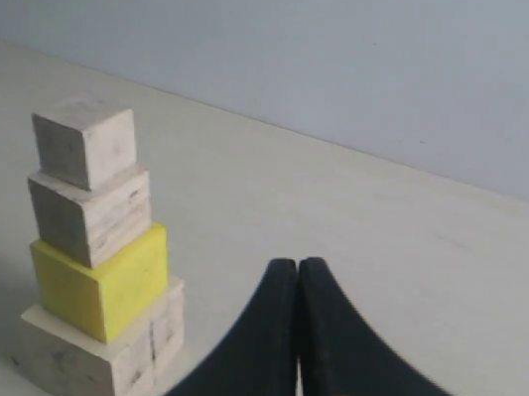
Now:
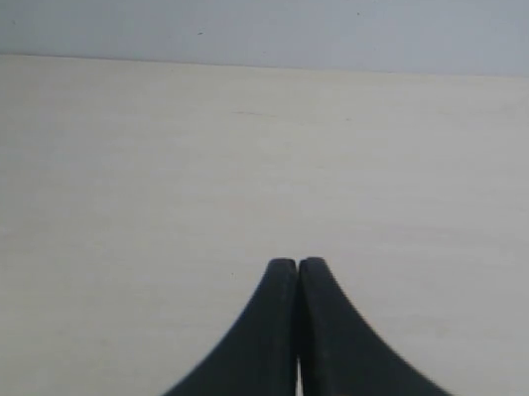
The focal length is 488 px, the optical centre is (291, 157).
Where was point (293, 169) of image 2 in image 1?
[487, 330]
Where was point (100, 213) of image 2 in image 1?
hidden
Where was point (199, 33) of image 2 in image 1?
[418, 142]
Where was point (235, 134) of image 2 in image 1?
[433, 266]
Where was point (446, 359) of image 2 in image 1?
out of view
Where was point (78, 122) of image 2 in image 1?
[295, 209]
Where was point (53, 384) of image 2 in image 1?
out of view
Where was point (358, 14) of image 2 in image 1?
out of view
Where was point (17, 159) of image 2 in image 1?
[242, 235]
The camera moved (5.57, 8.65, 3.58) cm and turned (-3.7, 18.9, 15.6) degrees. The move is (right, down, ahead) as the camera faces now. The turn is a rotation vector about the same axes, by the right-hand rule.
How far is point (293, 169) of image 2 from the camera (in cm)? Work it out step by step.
Same point in image 1: (487, 330)
Lens distortion: small
Corrected for the turn = (487, 330) rotated by (3.7, -18.9, -15.6) degrees = (347, 251)
Disparity in y = 251 − 169 = 82 px
Pixels from centre = 251 − 157 = 94 px
Depth = (focal length × move down − pixels from centre × move ahead) ÷ disparity = (488 × 8.65 − 94 × 3.58) ÷ 82 = (4221.2 − 336.52) ÷ 82 = 3884.68 ÷ 82 = 47.4 cm
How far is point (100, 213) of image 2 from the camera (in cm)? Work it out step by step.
Same point in image 1: hidden, so can't triangulate
Depth ≈ 41.0 cm
